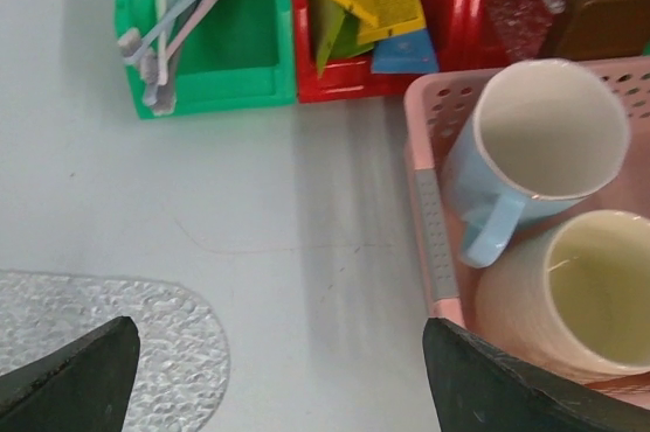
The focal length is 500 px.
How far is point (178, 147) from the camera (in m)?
0.400
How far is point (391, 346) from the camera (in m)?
0.353
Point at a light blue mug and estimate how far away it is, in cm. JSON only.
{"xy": [540, 147], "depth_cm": 30.8}
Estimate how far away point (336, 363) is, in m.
0.351
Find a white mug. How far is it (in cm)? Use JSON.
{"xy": [592, 297], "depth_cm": 34.9}
